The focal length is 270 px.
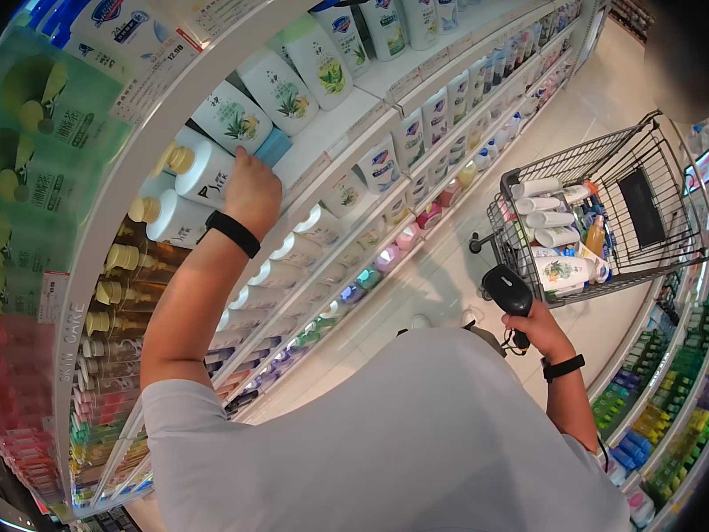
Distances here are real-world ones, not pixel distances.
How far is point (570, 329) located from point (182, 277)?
1.665 meters

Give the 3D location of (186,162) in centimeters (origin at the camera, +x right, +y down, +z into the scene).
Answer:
(-20.8, -13.3, 27.6)

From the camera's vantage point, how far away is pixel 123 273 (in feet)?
1.068

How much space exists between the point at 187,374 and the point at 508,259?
0.858m

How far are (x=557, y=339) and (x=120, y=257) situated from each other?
660 millimetres

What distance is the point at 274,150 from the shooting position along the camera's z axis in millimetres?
439

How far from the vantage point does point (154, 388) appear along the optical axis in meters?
0.202

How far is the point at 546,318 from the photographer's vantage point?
0.363 m

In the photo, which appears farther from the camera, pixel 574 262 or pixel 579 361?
pixel 574 262

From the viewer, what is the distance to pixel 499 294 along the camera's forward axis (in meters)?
0.418

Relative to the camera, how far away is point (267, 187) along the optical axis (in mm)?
340

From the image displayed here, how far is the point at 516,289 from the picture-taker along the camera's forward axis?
1.285 ft

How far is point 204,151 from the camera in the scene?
0.295m

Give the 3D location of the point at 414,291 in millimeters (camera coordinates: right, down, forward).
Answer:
(302, 127, 1355)

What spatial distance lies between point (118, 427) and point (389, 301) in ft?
4.406

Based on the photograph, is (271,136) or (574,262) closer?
(271,136)

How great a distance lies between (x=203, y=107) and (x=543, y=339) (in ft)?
2.025

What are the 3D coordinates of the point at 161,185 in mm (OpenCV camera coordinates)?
(-275, -120, 307)

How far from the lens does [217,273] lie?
269mm

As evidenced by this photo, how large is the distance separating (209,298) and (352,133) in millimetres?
335
